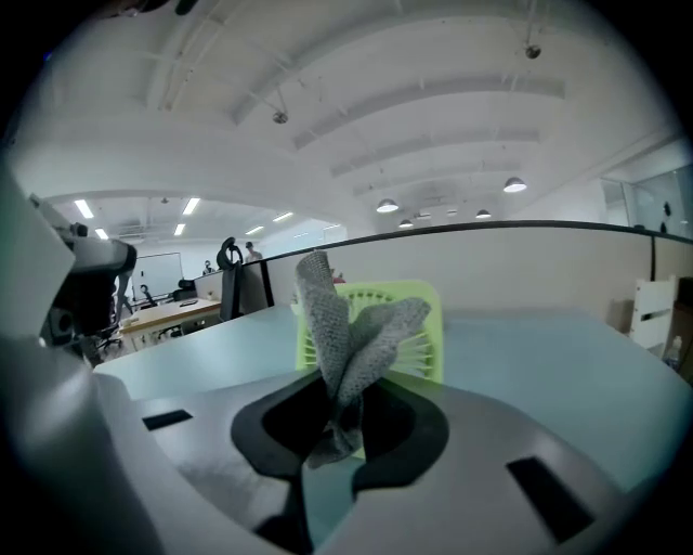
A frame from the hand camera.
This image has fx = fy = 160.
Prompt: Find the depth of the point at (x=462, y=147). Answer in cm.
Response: 274.9 centimetres

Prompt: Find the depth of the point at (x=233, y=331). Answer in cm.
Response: 47.7 centimetres

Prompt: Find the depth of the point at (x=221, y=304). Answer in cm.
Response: 94.4 centimetres

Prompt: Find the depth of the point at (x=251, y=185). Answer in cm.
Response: 234.8 centimetres

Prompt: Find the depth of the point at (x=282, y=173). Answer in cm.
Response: 280.2 centimetres

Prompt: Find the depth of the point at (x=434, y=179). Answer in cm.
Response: 413.9 centimetres

